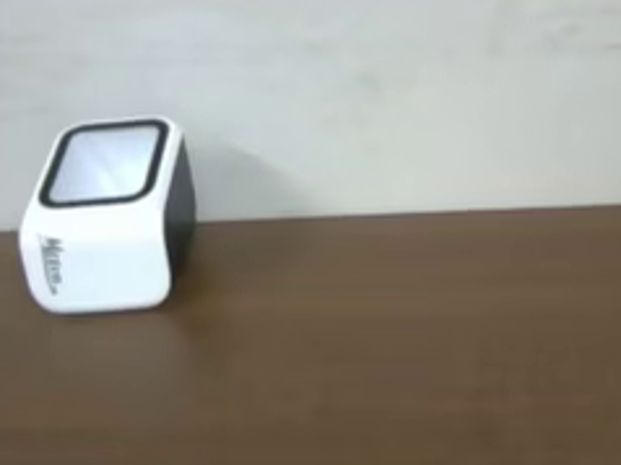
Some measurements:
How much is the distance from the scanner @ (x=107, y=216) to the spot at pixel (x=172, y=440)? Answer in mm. 170 mm
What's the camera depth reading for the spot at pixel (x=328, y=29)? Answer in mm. 595 mm
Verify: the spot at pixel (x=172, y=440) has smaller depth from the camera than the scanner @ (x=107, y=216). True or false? True
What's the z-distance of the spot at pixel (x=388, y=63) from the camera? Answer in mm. 596 mm
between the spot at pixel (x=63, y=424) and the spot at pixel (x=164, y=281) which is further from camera The spot at pixel (x=164, y=281)
